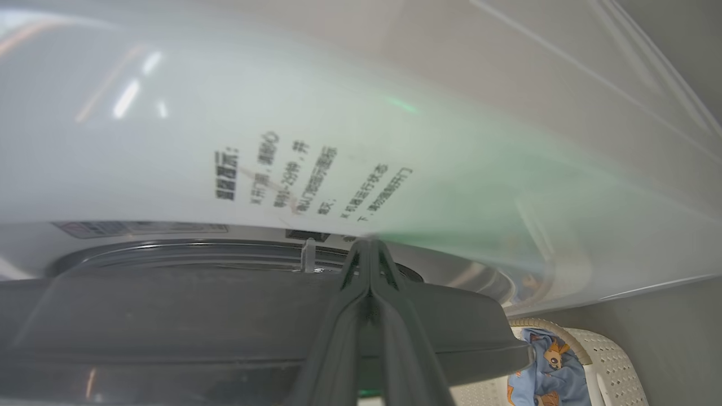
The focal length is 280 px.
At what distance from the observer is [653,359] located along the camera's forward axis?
0.328 m

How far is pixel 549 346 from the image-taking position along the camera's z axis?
362 mm

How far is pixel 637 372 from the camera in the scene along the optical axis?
13.34 inches

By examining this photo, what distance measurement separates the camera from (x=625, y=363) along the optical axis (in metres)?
0.332

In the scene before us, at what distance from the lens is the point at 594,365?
297mm
